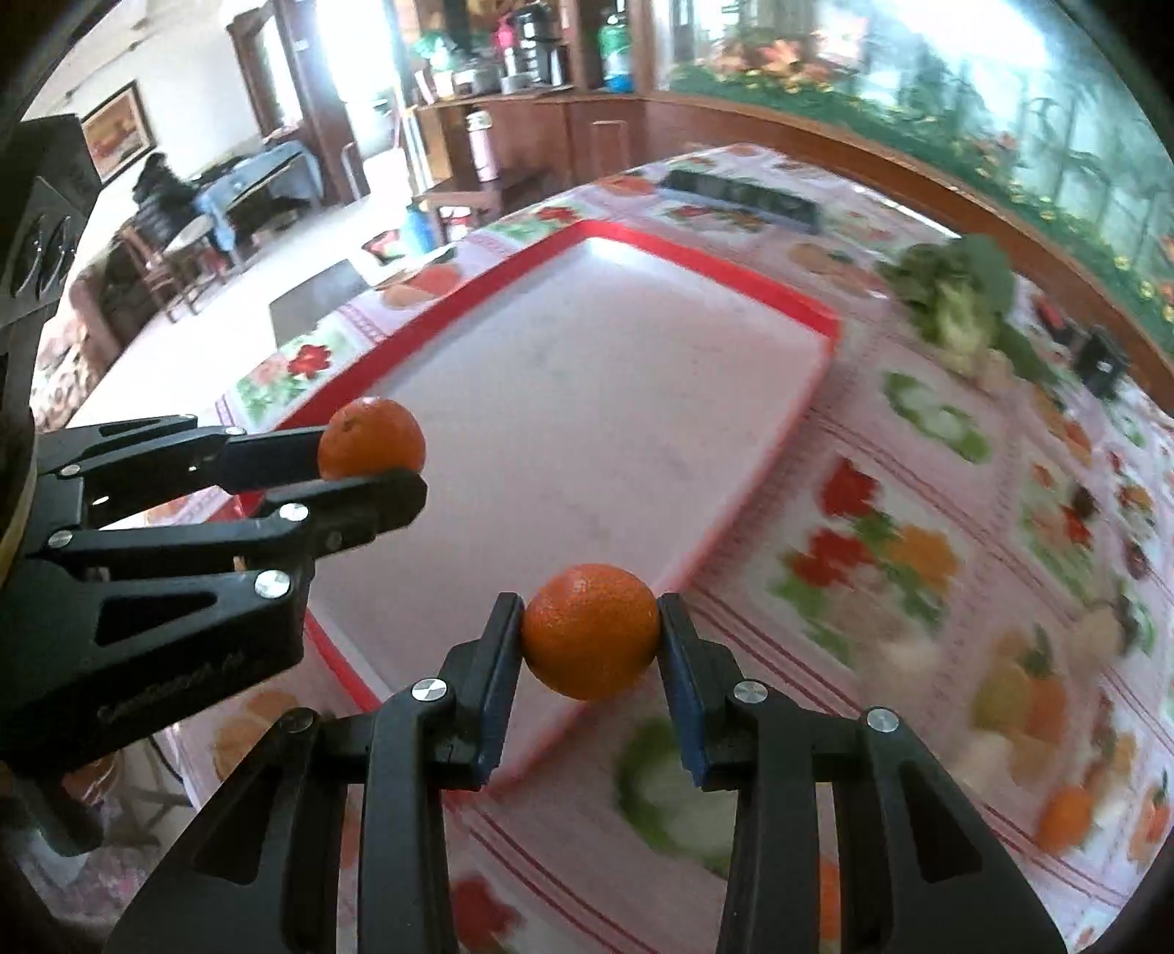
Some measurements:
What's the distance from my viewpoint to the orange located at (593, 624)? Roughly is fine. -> About 4 inches
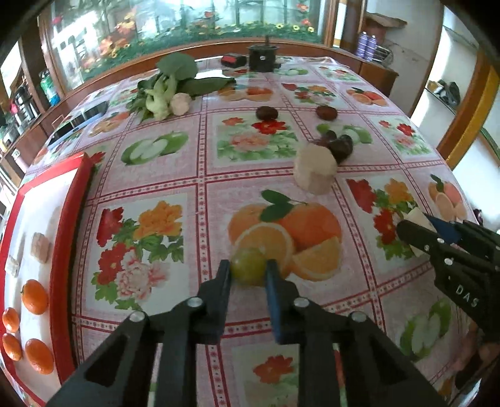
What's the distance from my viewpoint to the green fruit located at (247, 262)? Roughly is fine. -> About 4 inches
